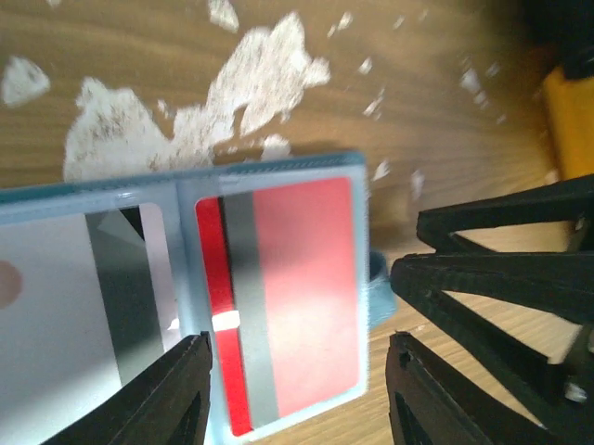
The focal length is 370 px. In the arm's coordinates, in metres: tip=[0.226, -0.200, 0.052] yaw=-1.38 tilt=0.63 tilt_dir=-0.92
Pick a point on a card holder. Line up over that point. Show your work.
Card holder: at (246, 254)
Where the gripper would land: (251, 318)
Gap right in the picture ~ -0.001 m
Gap up in the picture ~ 0.023 m
Picture right, in the arm's axes = (cos(yaw), sin(yaw)) = (cos(-1.38), sin(-1.38)) = (0.190, -0.982)
Picture up, in the arm's axes = (-sin(yaw), cos(yaw)) = (0.982, 0.190)
Move = gap right * picture right + gap up * picture up = -0.001 * (0.190, -0.982) + 0.023 * (0.982, 0.190) = (0.022, 0.005) m
New position = tip + move = (0.226, -0.200) + (0.022, 0.005) = (0.248, -0.195) m
Distance to move = sqrt(0.022**2 + 0.005**2) = 0.023 m
Lined up before the move (within 0.02 m)? 0.023 >= 0.02, so no
